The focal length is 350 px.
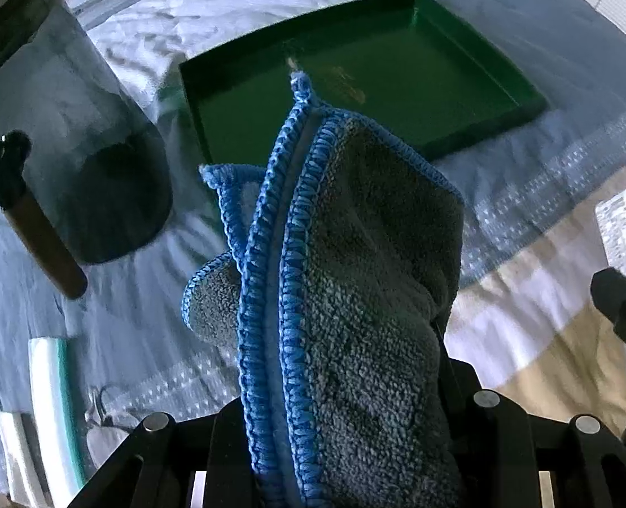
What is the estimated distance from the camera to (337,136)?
0.089 meters

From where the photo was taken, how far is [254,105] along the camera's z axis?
31.0cm

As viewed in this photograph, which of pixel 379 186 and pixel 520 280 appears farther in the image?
pixel 520 280

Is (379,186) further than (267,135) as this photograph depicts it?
No

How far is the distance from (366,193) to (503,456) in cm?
7.5

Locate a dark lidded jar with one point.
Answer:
(52, 136)

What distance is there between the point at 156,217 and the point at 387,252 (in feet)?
0.780

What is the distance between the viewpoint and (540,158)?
0.263m

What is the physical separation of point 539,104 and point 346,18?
0.237 meters

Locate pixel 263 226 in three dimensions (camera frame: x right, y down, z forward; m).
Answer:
(-0.011, -0.006, 0.079)

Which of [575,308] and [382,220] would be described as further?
[575,308]

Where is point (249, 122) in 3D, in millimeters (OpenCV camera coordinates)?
(-61, -120, 302)

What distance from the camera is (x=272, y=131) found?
29.5cm

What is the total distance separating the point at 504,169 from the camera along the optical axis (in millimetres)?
262

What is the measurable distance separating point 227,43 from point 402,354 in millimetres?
363

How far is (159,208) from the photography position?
10.85 inches

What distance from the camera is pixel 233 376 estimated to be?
0.749 feet

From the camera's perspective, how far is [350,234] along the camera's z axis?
8.6cm
